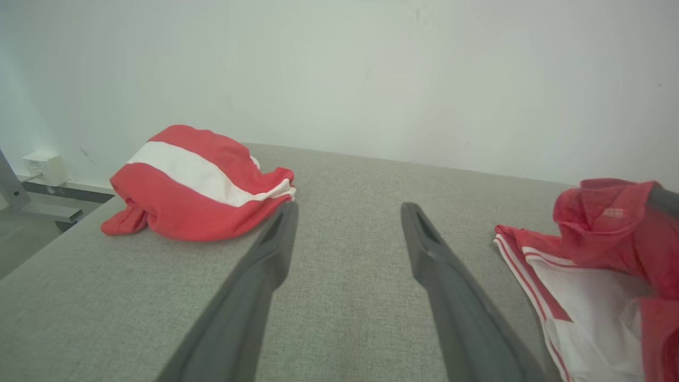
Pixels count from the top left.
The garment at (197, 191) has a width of 7.2 inches.
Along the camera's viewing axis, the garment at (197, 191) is 9.9 inches out.
